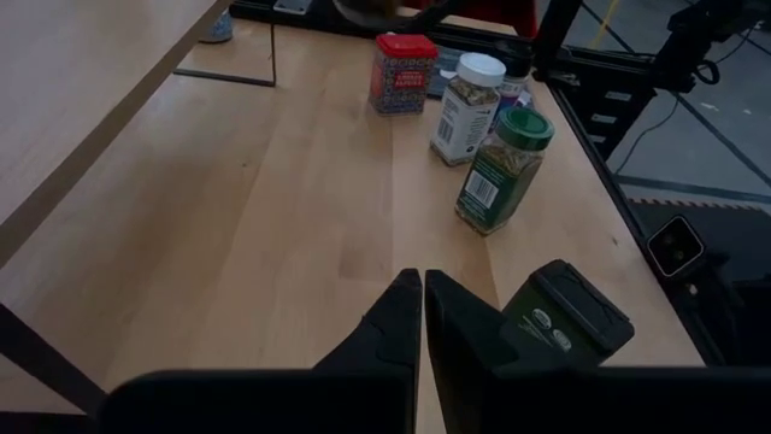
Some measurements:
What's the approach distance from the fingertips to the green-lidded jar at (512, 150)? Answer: roughly 0.204 m
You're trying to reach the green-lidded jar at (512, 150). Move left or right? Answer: right
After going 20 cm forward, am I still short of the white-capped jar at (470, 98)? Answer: yes
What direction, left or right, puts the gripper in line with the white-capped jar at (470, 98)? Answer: right
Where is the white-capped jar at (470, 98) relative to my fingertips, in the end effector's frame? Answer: right by 0.067 m, then up by 0.038 m, then forward by 0.291 m
